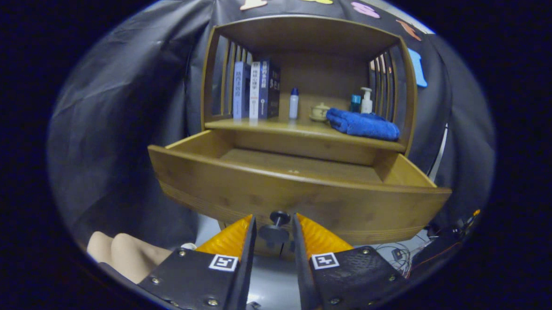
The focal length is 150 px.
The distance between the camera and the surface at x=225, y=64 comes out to 17 inches.
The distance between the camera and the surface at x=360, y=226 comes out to 6 inches.
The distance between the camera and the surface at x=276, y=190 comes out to 6 inches.
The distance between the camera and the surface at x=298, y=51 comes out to 21 inches.
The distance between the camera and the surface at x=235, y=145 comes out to 21 inches.
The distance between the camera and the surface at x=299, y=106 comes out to 26 inches.
